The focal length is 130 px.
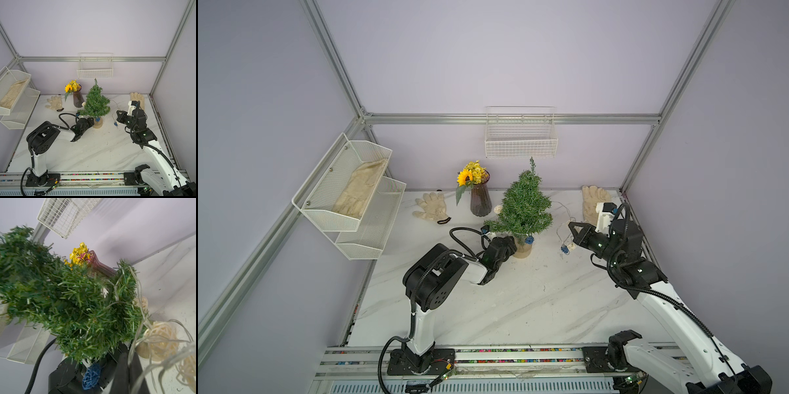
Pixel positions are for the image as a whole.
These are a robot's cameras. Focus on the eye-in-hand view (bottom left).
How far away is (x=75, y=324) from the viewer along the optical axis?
19.4cm

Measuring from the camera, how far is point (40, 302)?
0.189 meters

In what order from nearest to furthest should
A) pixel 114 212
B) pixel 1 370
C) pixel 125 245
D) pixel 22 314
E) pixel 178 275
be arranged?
pixel 22 314, pixel 178 275, pixel 114 212, pixel 125 245, pixel 1 370

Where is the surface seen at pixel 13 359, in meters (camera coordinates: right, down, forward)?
(-0.335, 0.242, 0.639)

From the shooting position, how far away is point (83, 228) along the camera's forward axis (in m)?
0.577

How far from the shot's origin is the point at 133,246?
56.0 cm

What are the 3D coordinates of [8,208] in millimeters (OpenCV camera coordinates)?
(-358, -341, 607)

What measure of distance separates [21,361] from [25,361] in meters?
0.027

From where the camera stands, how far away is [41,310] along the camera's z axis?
0.617 feet

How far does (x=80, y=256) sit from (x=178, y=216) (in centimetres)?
37.2

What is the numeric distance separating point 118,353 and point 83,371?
0.086m

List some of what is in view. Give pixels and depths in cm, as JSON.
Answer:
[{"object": "branches", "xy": [46, 294], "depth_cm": 19.1}]

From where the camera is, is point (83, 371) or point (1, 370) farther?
point (1, 370)

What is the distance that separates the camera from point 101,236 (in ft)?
1.886

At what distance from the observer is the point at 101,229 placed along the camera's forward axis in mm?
548

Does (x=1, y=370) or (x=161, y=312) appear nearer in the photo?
(x=161, y=312)

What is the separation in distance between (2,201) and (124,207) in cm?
49.3

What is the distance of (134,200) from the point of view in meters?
0.403
